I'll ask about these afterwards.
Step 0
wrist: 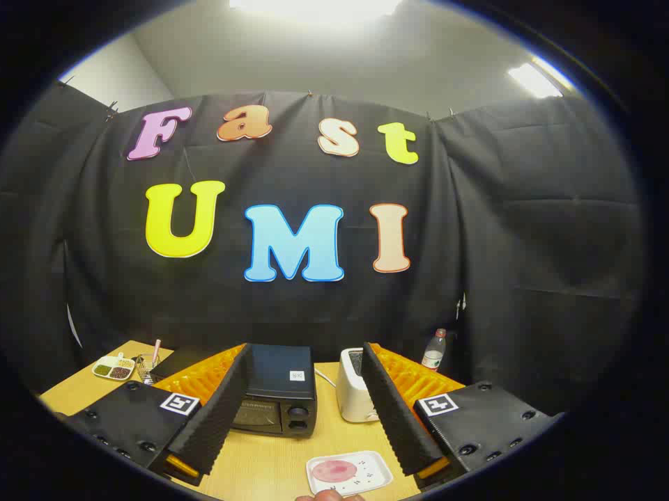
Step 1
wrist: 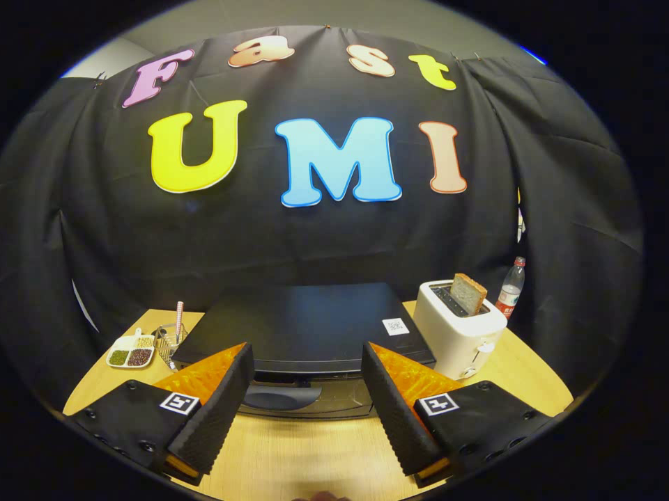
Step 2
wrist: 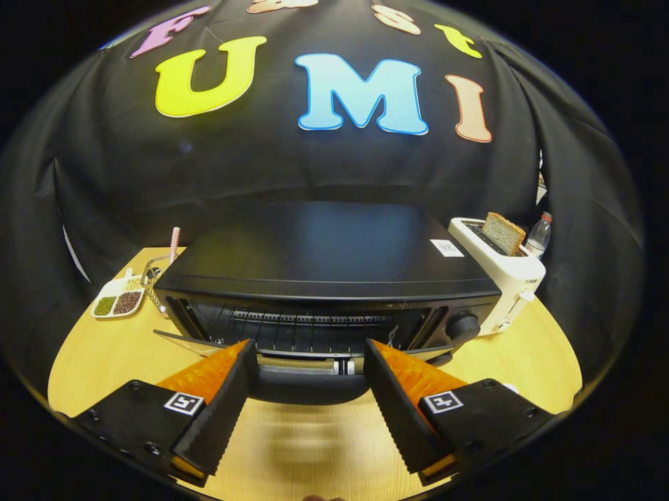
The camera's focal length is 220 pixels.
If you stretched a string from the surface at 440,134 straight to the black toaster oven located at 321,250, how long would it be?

23.1 in

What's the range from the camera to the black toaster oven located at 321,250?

8.6 in

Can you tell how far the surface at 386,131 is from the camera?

19.4 in

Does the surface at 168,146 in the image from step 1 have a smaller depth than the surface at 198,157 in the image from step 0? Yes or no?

Yes

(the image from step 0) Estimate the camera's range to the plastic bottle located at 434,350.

22.1 in

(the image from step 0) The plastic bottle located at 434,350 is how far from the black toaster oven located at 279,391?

18.5 in

